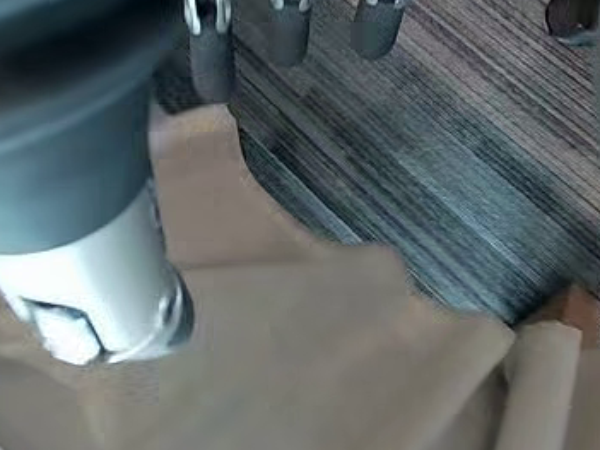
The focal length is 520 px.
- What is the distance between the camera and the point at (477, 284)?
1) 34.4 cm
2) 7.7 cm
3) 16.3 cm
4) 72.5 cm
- 4)
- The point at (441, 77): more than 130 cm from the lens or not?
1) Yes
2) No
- 2)
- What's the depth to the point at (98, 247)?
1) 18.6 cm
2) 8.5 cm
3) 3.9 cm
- 2)
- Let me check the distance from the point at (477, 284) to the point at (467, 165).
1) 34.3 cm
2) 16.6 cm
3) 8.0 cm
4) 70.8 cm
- 2)
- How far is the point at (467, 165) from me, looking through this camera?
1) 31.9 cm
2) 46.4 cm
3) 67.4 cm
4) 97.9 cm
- 3)
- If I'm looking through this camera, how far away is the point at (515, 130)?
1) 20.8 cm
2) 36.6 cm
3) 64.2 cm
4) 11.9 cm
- 3)
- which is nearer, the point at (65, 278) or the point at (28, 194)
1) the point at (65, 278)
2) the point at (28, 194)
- 2)
